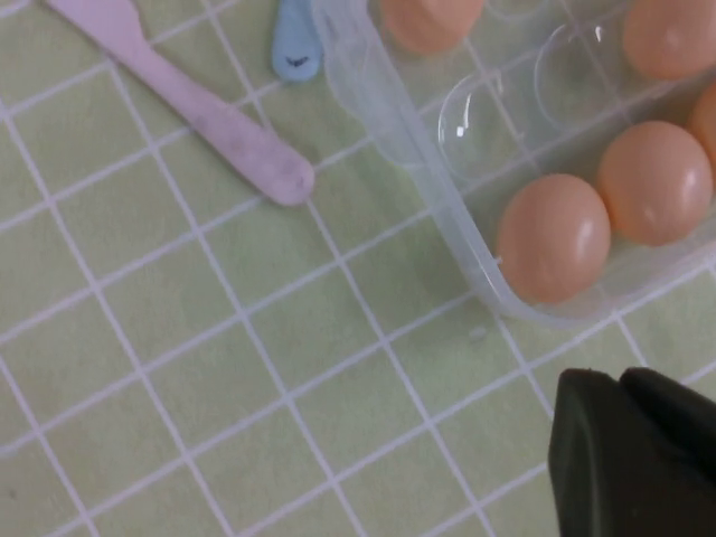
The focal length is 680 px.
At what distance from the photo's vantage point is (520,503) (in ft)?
1.000

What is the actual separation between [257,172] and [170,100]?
53 mm

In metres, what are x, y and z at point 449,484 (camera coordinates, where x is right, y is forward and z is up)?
(0.040, 0.305, -0.094)

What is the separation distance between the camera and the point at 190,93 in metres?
0.315

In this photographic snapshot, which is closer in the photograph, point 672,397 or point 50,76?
point 672,397

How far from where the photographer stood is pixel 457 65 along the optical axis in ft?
1.034

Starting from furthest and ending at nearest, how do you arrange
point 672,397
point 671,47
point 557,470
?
point 671,47
point 557,470
point 672,397

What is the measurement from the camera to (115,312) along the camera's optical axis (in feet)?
1.011

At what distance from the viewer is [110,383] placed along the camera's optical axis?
1.005ft

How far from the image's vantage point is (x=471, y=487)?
0.305m

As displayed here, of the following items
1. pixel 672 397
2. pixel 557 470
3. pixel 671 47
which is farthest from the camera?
pixel 671 47

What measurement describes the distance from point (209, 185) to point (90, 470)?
13.8cm

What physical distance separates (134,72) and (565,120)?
19.9cm

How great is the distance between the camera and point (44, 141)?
1.027 ft

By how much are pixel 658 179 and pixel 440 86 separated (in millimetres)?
104

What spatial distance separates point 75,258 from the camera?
1.016 feet

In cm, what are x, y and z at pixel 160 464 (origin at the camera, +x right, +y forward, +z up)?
(-8.9, 30.4, -8.5)

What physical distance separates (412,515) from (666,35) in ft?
0.764

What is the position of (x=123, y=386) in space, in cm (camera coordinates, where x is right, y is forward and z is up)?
(-10.6, 30.6, -5.0)

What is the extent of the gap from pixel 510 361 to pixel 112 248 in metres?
0.188

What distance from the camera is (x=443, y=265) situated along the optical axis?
312mm

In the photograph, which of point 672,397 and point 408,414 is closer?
point 672,397
